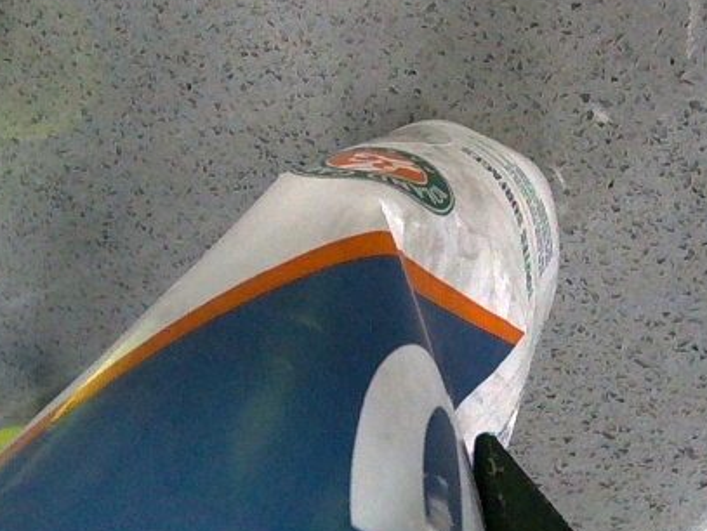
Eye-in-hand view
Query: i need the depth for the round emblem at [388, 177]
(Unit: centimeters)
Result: I'd estimate 13.3 centimeters.
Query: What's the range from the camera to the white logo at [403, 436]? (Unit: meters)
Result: The white logo at [403, 436] sits about 0.075 meters away.
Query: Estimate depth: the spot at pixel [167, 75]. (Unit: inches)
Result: The camera is 10.5 inches from the spot at pixel [167, 75].
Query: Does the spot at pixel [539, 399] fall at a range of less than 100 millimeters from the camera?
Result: No.
